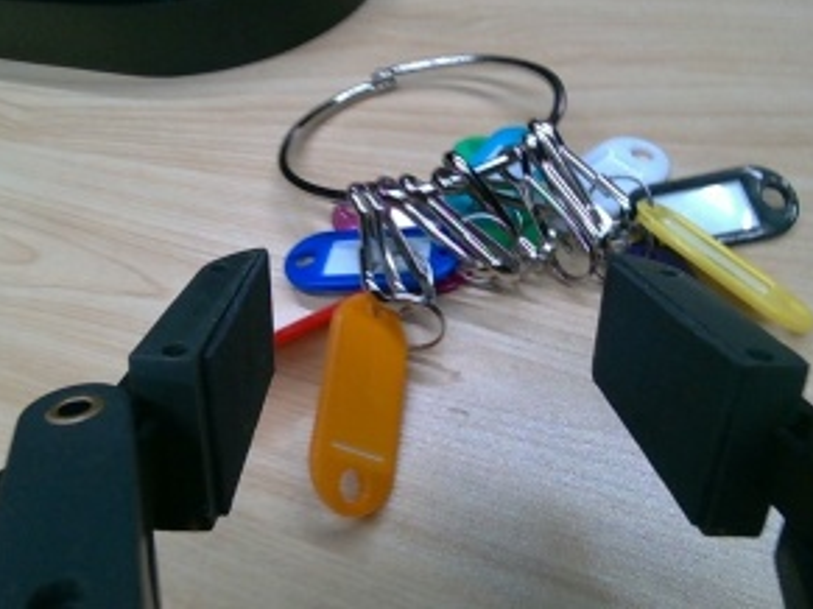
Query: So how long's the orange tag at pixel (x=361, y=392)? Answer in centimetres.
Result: 4.6 cm
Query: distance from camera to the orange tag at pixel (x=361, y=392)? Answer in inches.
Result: 5.0 in
